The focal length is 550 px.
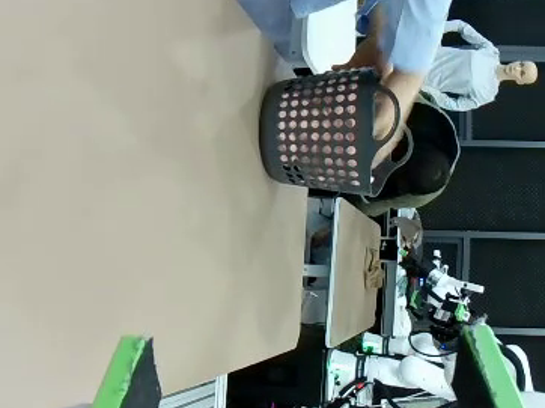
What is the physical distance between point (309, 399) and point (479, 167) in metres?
3.475

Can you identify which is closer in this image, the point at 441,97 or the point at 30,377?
the point at 30,377

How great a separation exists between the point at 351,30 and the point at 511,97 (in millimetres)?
3722

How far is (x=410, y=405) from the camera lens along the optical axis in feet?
7.213

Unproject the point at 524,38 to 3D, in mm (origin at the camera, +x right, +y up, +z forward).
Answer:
(2507, 1658, 4883)

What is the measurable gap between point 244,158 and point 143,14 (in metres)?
0.351

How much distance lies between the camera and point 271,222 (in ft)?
3.377

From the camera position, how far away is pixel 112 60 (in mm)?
541

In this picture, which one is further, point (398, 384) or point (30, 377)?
point (398, 384)

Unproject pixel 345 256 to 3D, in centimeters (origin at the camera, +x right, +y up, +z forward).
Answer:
(30.6, -22.3, 227.7)

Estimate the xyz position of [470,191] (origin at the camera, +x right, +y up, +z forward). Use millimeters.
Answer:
(1822, 107, 4810)

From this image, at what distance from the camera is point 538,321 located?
14.531ft

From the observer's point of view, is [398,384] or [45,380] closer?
[45,380]

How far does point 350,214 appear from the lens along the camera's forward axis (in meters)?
2.353

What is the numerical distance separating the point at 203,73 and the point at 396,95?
32.5 cm

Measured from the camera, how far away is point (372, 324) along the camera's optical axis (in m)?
3.073

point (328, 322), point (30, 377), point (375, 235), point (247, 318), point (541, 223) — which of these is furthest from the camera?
point (541, 223)

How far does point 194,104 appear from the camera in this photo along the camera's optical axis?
2.370 ft

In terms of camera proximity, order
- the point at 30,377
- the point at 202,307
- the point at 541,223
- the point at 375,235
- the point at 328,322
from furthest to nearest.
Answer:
1. the point at 541,223
2. the point at 375,235
3. the point at 328,322
4. the point at 202,307
5. the point at 30,377

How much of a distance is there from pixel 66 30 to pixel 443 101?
3057mm

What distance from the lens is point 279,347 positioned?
1093mm

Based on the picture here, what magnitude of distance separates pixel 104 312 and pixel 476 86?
9.687 ft

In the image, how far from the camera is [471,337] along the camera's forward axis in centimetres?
14.2
